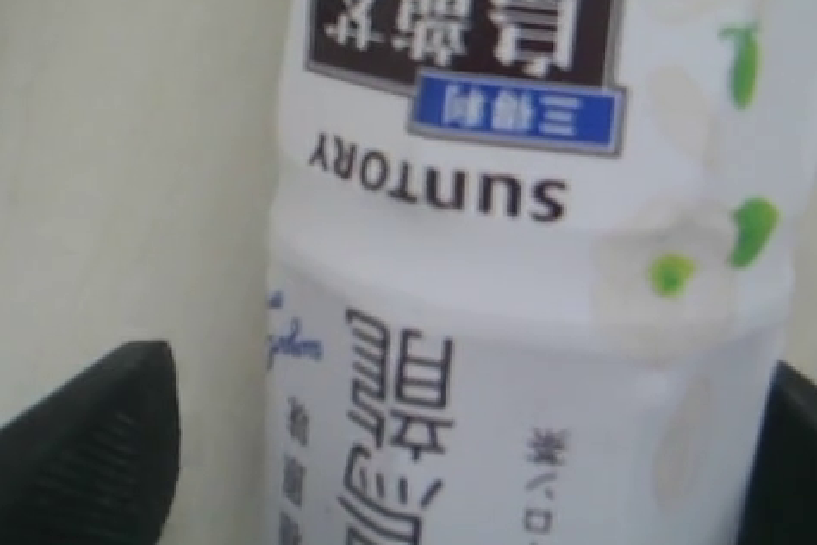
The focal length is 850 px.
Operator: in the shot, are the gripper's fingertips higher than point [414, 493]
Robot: Yes.
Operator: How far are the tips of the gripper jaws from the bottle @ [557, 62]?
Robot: From the fingertips, the distance to the bottle comes to 63 mm.
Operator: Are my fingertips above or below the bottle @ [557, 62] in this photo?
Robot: The fingertips appear below the bottle @ [557, 62] in the photo.
